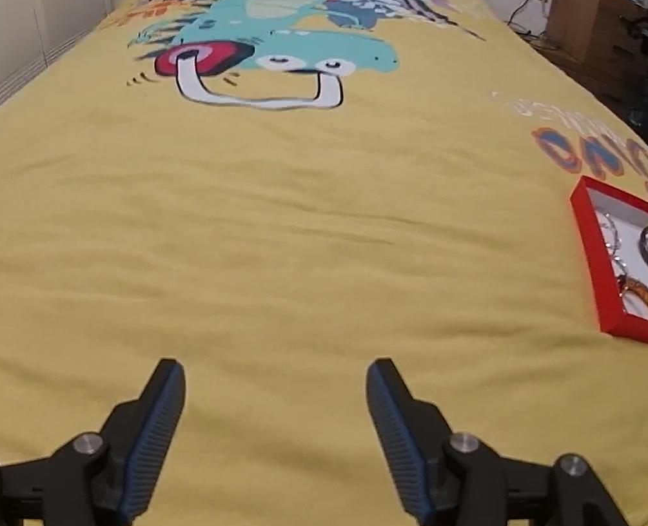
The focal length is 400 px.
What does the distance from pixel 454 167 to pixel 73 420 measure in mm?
447

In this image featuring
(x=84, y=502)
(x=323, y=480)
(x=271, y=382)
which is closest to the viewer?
(x=84, y=502)

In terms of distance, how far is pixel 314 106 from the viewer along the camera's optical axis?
0.51 meters

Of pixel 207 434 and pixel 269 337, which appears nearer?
pixel 207 434

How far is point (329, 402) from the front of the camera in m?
0.25

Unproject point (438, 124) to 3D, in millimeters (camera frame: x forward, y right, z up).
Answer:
(498, 158, 184)

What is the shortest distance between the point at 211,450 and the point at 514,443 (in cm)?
20.4

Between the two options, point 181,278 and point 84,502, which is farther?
point 181,278

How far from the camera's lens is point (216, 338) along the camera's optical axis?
27.8 centimetres

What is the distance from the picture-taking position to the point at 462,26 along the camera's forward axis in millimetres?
1041

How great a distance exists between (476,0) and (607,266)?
1.41 m

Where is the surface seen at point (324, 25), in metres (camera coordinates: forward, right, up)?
(0.844, 0.015, 0.577)

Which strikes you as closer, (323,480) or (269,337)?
(323,480)

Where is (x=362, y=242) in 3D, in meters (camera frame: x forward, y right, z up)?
(0.348, 0.034, 0.018)

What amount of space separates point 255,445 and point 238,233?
18.7 centimetres

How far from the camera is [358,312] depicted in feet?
0.99

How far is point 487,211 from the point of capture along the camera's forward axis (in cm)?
39.0

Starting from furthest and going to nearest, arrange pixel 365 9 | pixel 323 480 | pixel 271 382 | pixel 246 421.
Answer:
pixel 365 9 > pixel 271 382 > pixel 246 421 > pixel 323 480

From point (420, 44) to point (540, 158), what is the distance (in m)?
0.48

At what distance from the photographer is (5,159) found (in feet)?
1.42

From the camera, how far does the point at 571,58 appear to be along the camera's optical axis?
1472mm

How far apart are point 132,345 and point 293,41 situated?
0.69 m

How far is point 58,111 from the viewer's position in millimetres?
520
